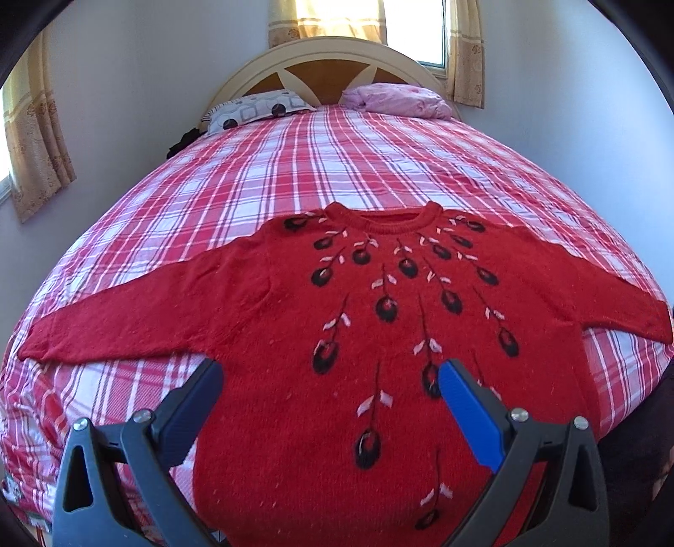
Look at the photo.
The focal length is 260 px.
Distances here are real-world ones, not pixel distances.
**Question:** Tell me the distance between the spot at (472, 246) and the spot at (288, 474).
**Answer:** 30.7 centimetres

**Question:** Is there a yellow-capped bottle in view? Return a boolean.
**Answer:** false

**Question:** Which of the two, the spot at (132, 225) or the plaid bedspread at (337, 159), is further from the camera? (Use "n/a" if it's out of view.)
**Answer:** the plaid bedspread at (337, 159)

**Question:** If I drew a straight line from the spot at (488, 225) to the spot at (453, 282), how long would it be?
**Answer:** 15.0 centimetres

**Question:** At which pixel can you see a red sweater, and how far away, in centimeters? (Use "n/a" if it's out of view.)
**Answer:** (379, 319), 22.4 centimetres

